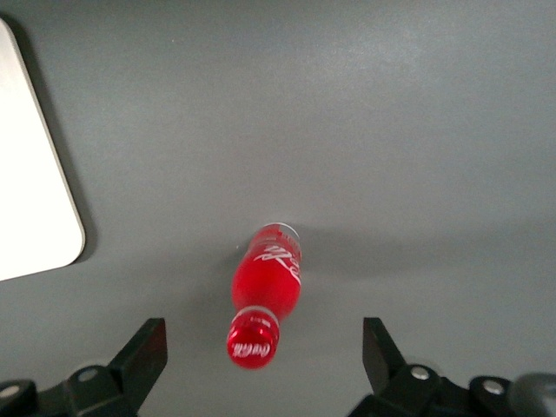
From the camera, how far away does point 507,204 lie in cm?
33.7

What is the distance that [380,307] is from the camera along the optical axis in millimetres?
360

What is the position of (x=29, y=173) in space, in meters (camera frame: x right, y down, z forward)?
(-0.259, -0.037, 0.339)

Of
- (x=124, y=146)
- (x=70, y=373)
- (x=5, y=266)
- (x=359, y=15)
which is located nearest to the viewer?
(x=359, y=15)

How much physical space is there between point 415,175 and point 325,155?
0.305 ft

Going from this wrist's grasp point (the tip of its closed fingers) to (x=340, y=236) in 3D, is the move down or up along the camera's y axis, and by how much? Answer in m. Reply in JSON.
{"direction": "up", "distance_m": 0.025}

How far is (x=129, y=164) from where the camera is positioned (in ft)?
1.107

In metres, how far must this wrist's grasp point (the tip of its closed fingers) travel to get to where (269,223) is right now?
0.194

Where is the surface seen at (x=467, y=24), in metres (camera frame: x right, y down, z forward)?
(0.172, -0.171, 0.307)

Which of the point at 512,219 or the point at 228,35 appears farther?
the point at 512,219

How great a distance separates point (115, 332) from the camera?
0.371 m

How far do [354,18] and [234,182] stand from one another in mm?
191

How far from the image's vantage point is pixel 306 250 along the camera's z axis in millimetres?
350

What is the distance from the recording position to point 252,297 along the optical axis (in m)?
0.201

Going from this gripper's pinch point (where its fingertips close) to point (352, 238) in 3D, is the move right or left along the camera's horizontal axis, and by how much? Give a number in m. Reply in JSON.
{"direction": "right", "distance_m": 0.082}

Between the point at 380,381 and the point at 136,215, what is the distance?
30.5cm

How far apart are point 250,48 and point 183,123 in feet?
0.317

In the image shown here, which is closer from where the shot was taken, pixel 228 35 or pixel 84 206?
pixel 228 35

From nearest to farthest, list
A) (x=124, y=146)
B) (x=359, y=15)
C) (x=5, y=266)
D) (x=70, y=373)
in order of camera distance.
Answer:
(x=359, y=15)
(x=124, y=146)
(x=5, y=266)
(x=70, y=373)

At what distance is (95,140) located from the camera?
0.333 m

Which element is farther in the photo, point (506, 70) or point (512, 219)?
point (512, 219)

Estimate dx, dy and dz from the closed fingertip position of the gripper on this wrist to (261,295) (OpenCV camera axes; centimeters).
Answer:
(-0.3, -0.1, 4.7)

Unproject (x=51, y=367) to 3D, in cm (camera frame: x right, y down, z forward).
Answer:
(-26.5, 18.2, 38.1)

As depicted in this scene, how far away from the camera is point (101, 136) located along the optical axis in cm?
33.3

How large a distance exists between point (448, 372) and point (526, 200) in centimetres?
20.5

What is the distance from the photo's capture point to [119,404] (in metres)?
0.081

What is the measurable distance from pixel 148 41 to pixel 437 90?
0.280 meters
